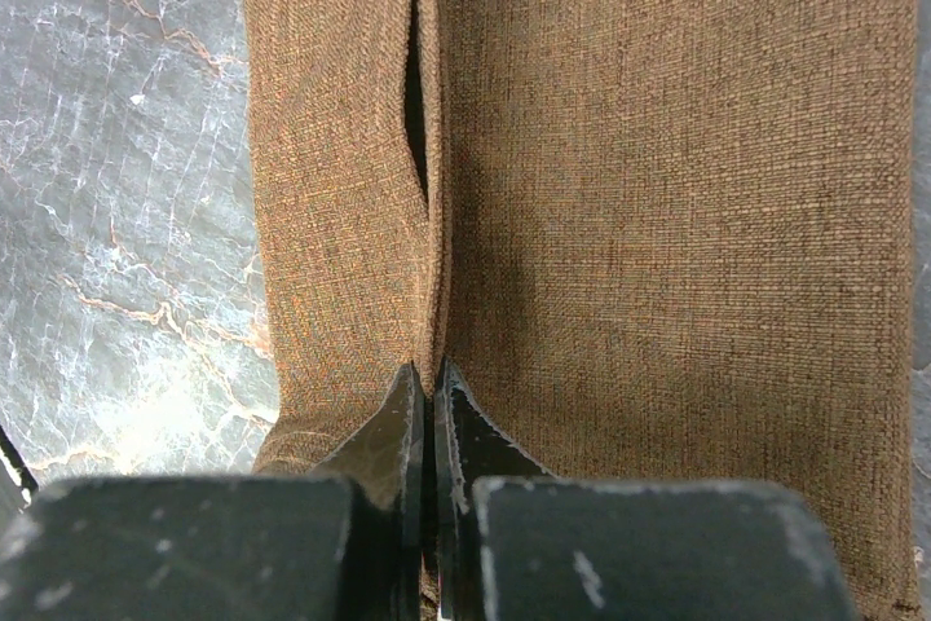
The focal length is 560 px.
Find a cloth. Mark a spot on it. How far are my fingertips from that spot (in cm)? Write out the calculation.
Where the fingertips would meet: at (432, 375), depth: about 15.0 cm
Cloth: at (640, 245), depth: about 13.6 cm
Forward = object depth - fingertip depth = 13.6 - 15.0 = -1.4 cm
Right of the fingertips: about 5.1 cm
Down from the fingertips: about -3.3 cm
Distance = sqrt(forward^2 + right^2 + down^2) = sqrt((-1.4)^2 + 5.1^2 + (-3.3)^2) = 6.2 cm
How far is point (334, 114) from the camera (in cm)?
15.5
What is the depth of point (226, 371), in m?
0.195
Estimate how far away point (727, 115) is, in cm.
12.7
